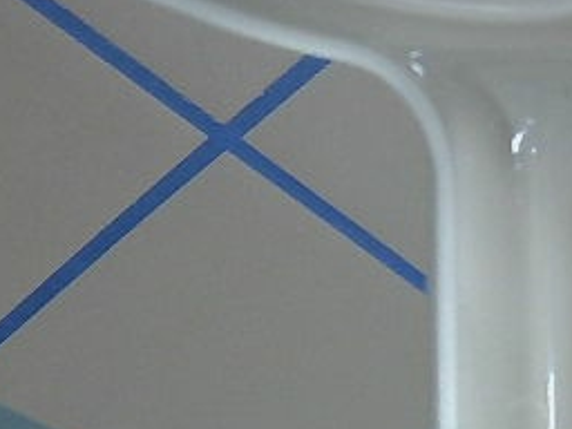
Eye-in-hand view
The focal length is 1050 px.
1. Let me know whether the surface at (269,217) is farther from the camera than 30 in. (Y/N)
N
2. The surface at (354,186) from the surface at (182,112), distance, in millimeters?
84 mm
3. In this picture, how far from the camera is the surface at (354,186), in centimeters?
48.9 cm
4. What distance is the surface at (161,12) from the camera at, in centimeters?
43.7 cm
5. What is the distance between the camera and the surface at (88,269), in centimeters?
53.8 cm
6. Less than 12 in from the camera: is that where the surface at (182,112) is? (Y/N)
N
